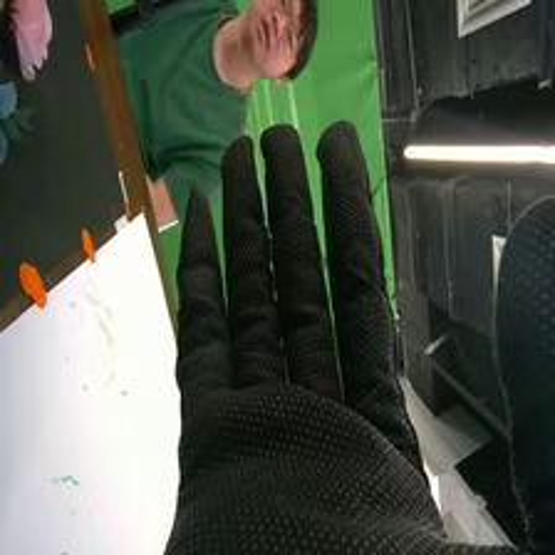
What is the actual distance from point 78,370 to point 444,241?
2.424 m

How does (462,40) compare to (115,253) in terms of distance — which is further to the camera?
(462,40)

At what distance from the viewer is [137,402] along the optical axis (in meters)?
0.298

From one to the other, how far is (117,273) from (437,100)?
2303 millimetres

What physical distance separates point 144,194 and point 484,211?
6.877 feet

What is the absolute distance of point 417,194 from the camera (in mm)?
2323

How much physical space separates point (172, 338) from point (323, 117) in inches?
43.31

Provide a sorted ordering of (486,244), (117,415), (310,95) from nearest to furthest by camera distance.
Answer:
(117,415)
(310,95)
(486,244)

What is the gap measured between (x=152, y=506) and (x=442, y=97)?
2.325 m

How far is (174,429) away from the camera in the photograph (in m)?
0.393

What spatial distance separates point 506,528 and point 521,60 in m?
1.842

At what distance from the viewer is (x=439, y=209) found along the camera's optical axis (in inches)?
84.75

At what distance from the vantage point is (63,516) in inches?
6.76

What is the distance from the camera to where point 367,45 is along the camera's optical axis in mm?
1330

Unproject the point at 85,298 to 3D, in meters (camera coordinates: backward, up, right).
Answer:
(-0.238, -0.011, -0.167)

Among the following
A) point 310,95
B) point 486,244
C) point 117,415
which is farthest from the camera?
point 486,244

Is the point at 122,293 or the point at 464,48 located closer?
the point at 122,293

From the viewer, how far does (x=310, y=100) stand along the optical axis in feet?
4.437

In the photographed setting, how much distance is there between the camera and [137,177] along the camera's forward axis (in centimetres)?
44.0

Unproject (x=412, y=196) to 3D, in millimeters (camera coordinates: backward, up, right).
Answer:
(-2374, 378, 1125)

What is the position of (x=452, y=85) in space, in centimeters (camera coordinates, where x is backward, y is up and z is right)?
(-193.6, 74.8, 119.9)

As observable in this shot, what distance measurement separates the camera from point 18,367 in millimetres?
159

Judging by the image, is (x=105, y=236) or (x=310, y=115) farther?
(x=310, y=115)
